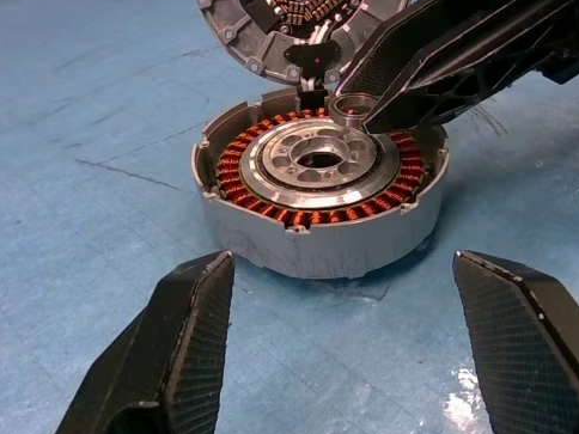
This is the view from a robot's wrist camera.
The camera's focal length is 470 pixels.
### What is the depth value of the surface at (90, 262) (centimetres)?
It's roughly 18.7 centimetres from the lens.

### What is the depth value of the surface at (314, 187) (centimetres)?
It's roughly 16.5 centimetres from the lens.

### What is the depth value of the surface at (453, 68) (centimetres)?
It's roughly 14.3 centimetres from the lens.

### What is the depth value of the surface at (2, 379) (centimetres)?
It's roughly 15.1 centimetres from the lens.

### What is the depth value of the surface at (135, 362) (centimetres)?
It's roughly 6.6 centimetres from the lens.

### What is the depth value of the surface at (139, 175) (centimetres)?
It's roughly 22.9 centimetres from the lens.

